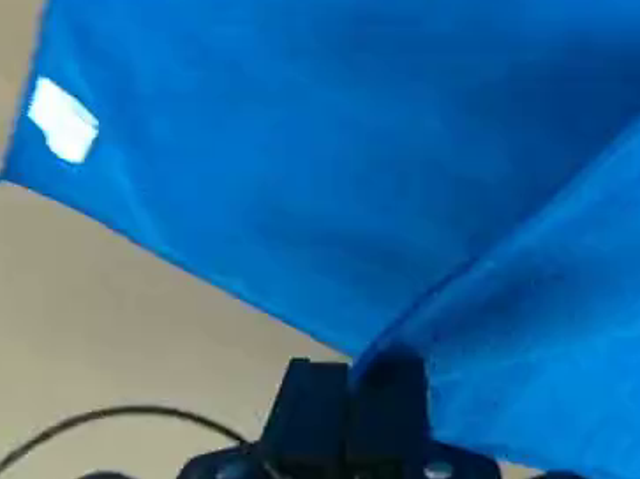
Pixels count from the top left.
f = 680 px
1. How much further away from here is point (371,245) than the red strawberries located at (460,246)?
not visible
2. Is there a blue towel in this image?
yep
